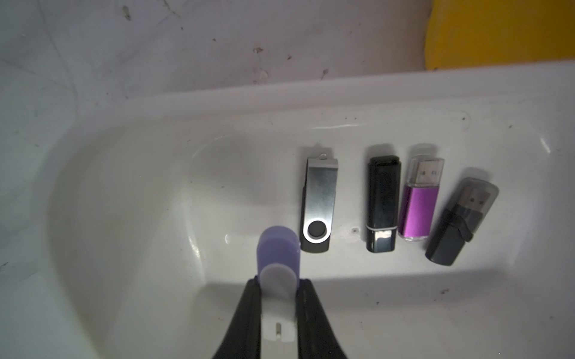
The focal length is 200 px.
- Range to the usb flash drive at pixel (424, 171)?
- About 11.3cm
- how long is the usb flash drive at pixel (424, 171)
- About 5.0cm
